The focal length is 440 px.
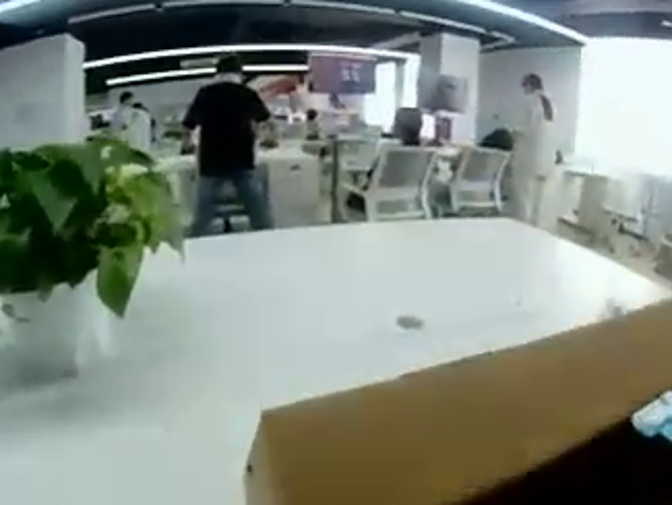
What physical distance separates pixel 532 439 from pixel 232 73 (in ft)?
9.634

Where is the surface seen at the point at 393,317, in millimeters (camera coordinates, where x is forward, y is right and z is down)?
(637, 86, 95)

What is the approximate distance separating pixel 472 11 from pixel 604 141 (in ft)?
7.709

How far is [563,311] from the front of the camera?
67.4 cm

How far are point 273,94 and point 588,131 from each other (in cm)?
456.8

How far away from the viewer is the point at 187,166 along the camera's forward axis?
3.121 metres

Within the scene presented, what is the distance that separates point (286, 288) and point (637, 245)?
4574 millimetres

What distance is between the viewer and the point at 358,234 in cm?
108.4

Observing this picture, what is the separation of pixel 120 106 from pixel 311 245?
570.1cm

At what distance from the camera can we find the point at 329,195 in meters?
3.390

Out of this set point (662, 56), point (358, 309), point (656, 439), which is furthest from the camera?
point (662, 56)

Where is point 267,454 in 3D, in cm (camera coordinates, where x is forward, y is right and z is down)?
(11.3, -2.0, 5.6)

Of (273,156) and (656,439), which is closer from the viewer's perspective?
(656,439)

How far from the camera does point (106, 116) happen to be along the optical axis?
17.725 feet

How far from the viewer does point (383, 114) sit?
624.2cm

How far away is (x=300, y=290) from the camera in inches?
29.00

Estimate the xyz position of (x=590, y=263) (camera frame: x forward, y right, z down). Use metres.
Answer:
(0.937, 0.616, 0.004)

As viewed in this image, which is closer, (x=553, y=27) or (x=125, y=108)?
(x=553, y=27)

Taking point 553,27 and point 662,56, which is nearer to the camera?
point 662,56

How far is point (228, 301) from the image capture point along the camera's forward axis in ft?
2.287

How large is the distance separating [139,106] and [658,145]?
6.467m

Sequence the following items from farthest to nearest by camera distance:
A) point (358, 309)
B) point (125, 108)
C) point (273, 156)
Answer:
point (125, 108), point (273, 156), point (358, 309)

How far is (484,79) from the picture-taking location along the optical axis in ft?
20.430
